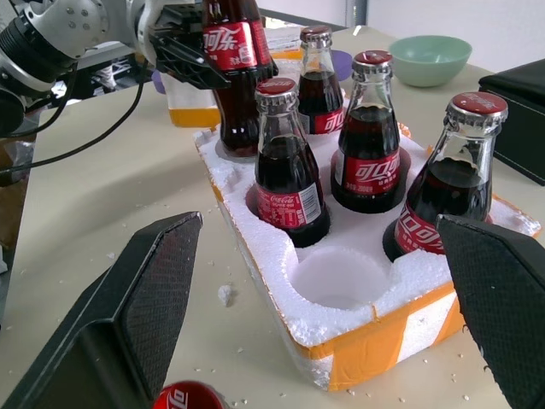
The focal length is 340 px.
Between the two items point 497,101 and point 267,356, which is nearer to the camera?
point 497,101

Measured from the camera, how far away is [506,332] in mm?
71

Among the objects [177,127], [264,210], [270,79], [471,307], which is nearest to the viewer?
[471,307]

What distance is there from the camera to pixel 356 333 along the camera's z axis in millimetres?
183

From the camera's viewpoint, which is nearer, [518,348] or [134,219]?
[518,348]

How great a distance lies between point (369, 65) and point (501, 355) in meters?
0.203

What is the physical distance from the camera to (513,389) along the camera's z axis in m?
0.069

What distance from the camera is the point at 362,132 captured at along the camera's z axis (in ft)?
0.848

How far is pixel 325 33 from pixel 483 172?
184 mm

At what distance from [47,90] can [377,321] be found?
37.8cm

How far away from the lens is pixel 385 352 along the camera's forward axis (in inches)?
8.63

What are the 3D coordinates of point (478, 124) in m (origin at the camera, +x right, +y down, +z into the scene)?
(0.107, -0.042, 0.174)

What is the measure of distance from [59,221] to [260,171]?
33.0 centimetres

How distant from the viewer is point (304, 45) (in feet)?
0.992

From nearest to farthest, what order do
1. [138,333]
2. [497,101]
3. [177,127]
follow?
1. [138,333]
2. [497,101]
3. [177,127]

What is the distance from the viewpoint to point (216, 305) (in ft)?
1.029

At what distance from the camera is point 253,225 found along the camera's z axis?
0.829 feet

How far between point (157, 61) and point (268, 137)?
14.1 cm

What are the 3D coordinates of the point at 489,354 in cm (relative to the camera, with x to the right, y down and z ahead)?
(5.0, 3.5, 7.7)

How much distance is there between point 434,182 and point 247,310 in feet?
0.632

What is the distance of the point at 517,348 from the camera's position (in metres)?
0.068

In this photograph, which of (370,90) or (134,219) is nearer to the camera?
(370,90)

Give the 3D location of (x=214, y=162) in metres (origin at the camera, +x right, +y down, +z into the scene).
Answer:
(-0.056, -0.040, 0.325)
